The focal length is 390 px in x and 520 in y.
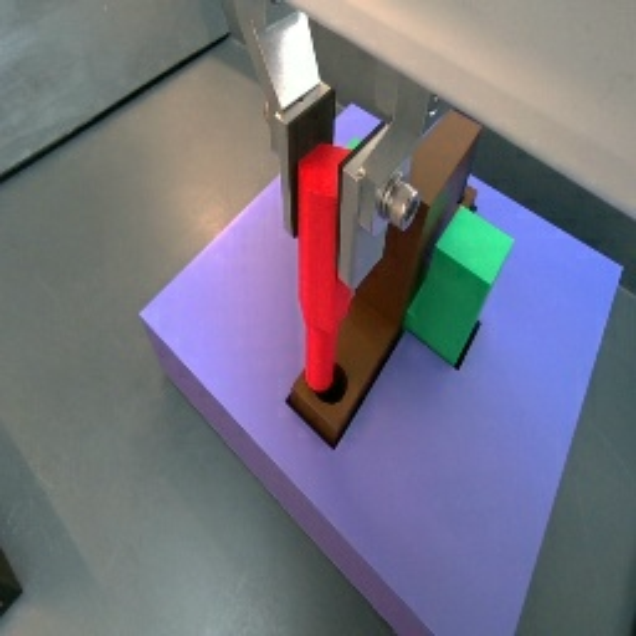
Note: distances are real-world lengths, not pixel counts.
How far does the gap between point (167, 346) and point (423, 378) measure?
149 millimetres

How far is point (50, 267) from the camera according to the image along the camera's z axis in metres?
0.32

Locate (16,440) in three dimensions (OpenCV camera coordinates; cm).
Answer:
(-19.4, 6.1, 25.2)

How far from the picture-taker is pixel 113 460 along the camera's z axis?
24.9 cm

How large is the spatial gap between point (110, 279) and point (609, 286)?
0.37m

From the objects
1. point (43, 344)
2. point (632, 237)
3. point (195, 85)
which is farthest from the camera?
point (195, 85)

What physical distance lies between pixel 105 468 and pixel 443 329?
218 mm

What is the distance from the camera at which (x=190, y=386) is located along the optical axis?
24.1 centimetres

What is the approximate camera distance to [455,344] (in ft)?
0.71

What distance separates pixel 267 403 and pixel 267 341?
3.1 centimetres

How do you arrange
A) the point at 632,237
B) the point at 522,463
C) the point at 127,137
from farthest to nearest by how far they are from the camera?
the point at 127,137, the point at 632,237, the point at 522,463

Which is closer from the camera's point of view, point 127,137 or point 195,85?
point 127,137

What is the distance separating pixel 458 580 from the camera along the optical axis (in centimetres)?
17.5

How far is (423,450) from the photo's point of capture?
20.2 cm

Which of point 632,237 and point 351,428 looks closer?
point 351,428

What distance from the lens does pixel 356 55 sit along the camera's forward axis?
0.40m

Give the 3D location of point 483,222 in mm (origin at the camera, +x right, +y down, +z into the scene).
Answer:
(90, -37, 201)

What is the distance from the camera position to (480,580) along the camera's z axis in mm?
175

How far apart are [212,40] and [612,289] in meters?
0.47

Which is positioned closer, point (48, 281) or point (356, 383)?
point (356, 383)

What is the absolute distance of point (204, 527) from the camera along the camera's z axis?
23.3 centimetres

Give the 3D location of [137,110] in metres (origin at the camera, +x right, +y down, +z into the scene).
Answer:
(-0.189, -0.170, 0.420)

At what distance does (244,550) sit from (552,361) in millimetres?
201
